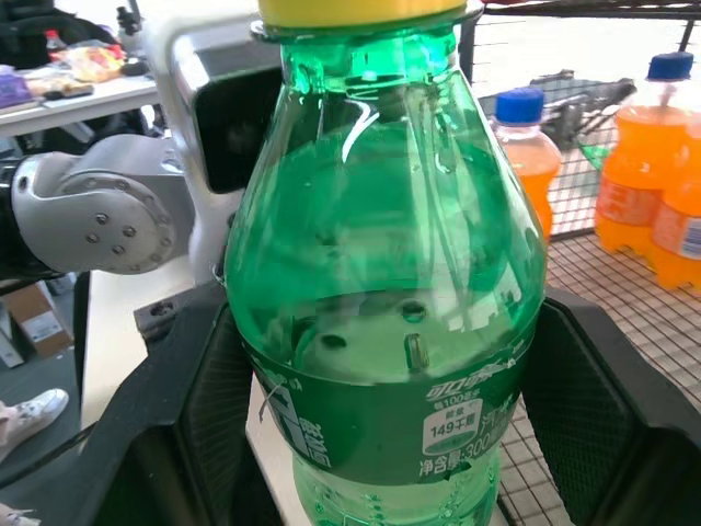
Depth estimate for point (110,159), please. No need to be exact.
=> about 19cm
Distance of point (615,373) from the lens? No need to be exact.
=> about 6cm
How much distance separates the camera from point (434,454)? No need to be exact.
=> about 7cm
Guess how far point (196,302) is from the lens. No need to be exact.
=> about 8cm
